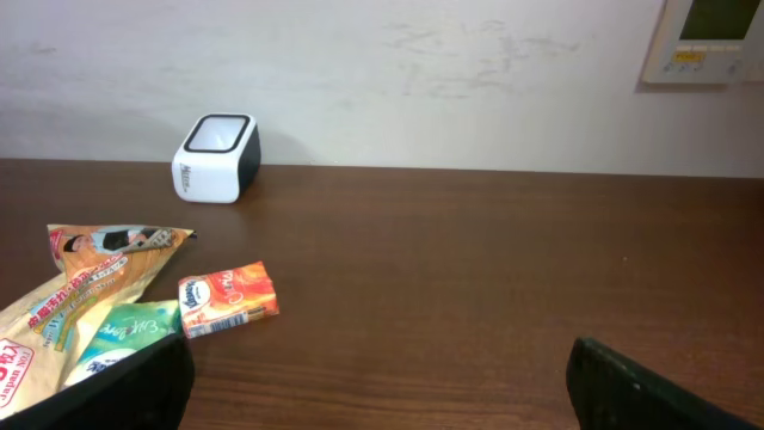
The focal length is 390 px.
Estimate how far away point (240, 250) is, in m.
0.428
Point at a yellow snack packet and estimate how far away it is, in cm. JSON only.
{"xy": [110, 258], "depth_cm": 32.3}
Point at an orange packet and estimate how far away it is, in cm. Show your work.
Pixel: (229, 296)
Edges: (180, 309), (272, 286)
Size in the image = sqrt((272 - 180)^2 + (309 - 286)^2) = 95 px
Actual size: about 7.4 cm
Distance = focal length * actual size / size in the image = 390 * 7.4 / 95 = 30.4 cm
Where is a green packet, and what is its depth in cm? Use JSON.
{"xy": [139, 323], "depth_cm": 29.0}
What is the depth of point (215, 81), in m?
0.583
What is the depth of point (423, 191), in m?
0.556
